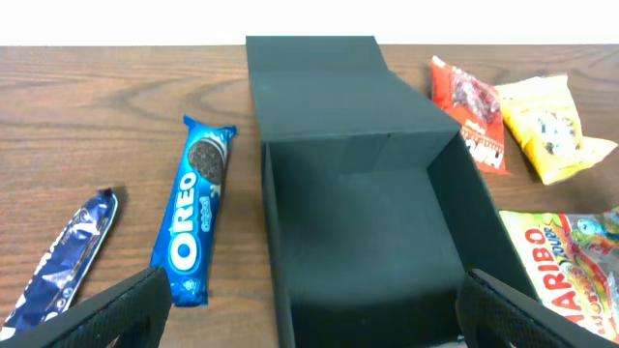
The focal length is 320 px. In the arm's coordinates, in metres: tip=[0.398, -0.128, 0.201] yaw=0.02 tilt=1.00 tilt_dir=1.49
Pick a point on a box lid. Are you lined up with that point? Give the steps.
Box lid: at (330, 93)
Where the gripper would land, going straight down: (274, 333)
Gap right in the picture ~ 0.046 m
Gap up in the picture ~ 0.249 m
Picture right, in the arm's axes = (cos(yaw), sin(yaw)) = (cos(0.02), sin(0.02)) = (1.000, 0.020)
Picture up, in the arm's axes = (-sin(yaw), cos(yaw)) = (-0.020, 1.000)
Move = gap right * picture right + gap up * picture up = 0.046 * (1.000, 0.020) + 0.249 * (-0.020, 1.000) = (0.041, 0.250) m
Target = tip + move = (0.398, -0.128) + (0.041, 0.250) = (0.439, 0.122) m
Length of the move = sqrt(0.041**2 + 0.250**2) = 0.253 m
Lined up (within 0.02 m)? 0.253 >= 0.02, so no
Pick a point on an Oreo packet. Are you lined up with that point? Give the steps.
Oreo packet: at (184, 246)
Where the gripper would land, going straight down: (274, 333)
Gap right in the picture ~ -0.081 m
Gap up in the picture ~ 0.063 m
Picture right, in the arm's axes = (cos(yaw), sin(yaw)) = (cos(0.02), sin(0.02)) = (1.000, 0.020)
Picture up, in the arm's axes = (-sin(yaw), cos(yaw)) = (-0.020, 1.000)
Move = gap right * picture right + gap up * picture up = -0.081 * (1.000, 0.020) + 0.063 * (-0.020, 1.000) = (-0.082, 0.061) m
Target = tip + move = (0.398, -0.128) + (-0.082, 0.061) = (0.316, -0.067) m
Length of the move = sqrt((-0.082)**2 + 0.061**2) = 0.102 m
Lined up (within 0.02 m)? 0.102 >= 0.02, so no
